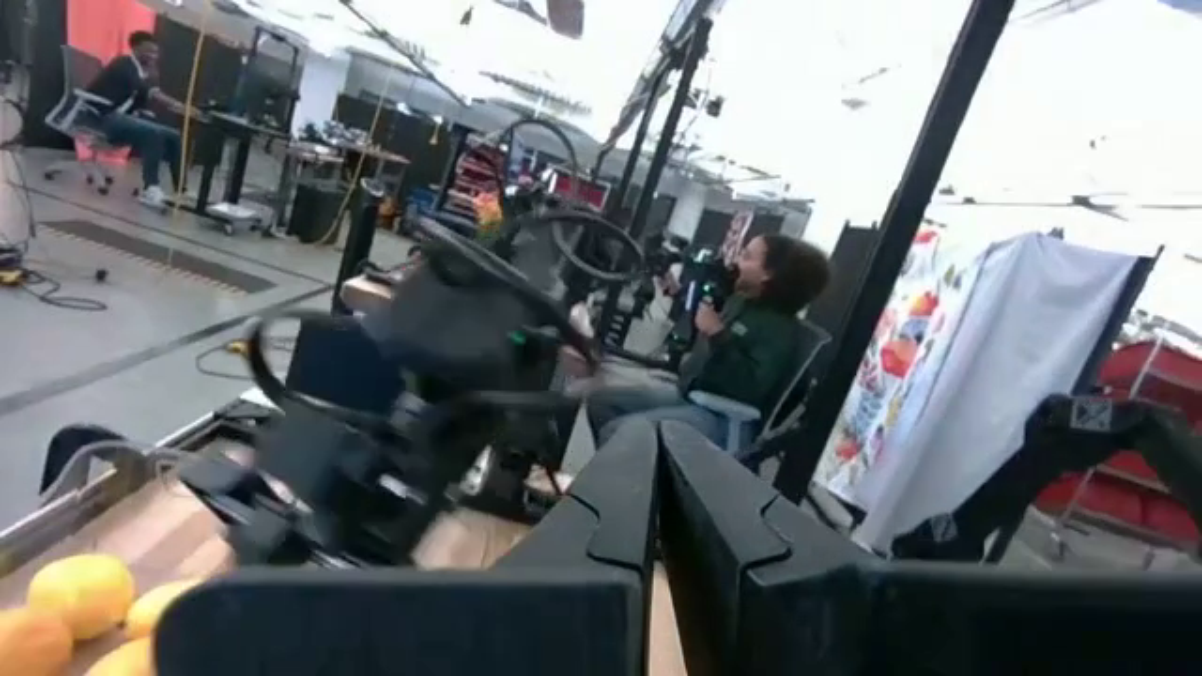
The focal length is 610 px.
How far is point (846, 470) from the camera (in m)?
3.600
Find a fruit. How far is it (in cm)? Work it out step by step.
Location: (81, 588)
Endpoints: (48, 563), (123, 617)
Size in the image = √((123 − 48)² + (617 − 563)²) = 92 px
Physical size ≈ 6.7 cm
Distance = focal length × physical size / size in the image = 610 × 6.7 / 92 = 44.4 cm
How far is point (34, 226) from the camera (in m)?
3.782
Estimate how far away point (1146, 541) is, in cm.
390.7
